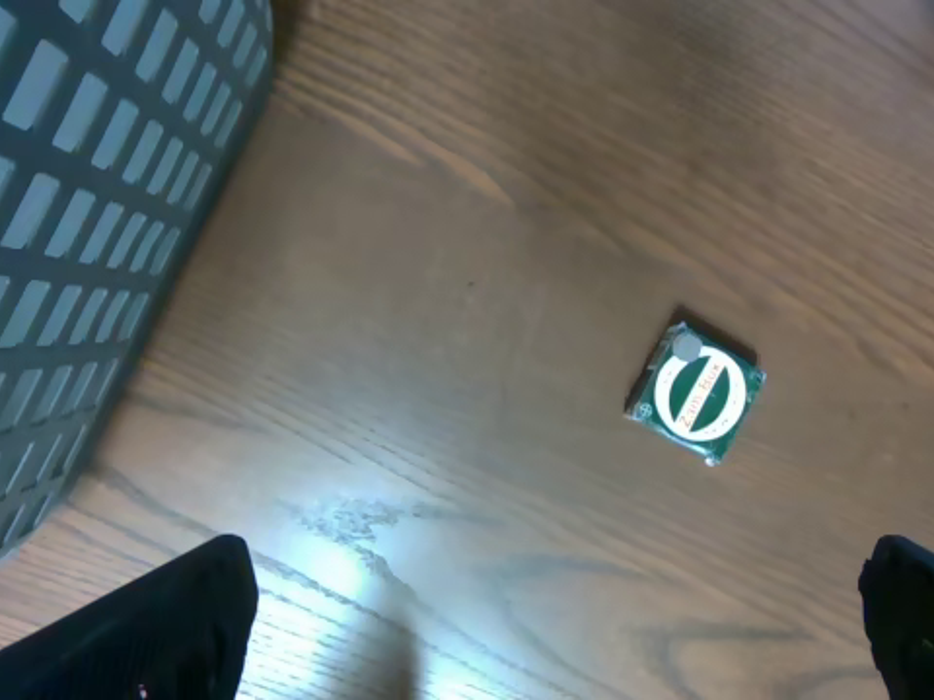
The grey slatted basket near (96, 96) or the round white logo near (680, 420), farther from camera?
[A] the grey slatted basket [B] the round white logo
[B] the round white logo
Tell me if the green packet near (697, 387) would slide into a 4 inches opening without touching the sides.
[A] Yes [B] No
[A] Yes
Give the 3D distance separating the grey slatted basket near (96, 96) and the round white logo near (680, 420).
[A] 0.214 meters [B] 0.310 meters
[B] 0.310 meters
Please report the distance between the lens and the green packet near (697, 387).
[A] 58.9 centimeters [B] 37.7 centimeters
[B] 37.7 centimeters
